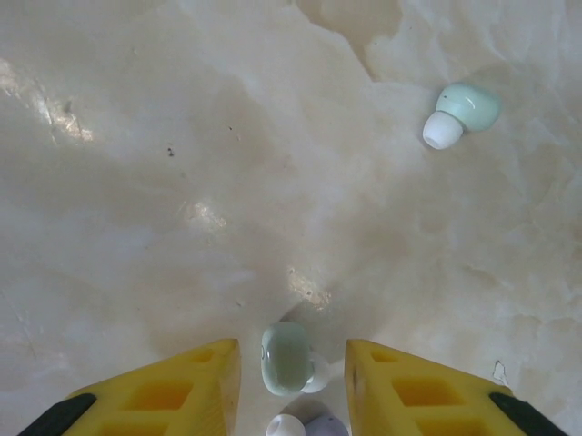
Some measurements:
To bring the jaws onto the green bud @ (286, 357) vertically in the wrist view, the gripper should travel 0.8cm down.
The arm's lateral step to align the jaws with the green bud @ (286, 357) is 0.2cm to the left.
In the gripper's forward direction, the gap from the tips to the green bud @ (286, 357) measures 0.7cm.
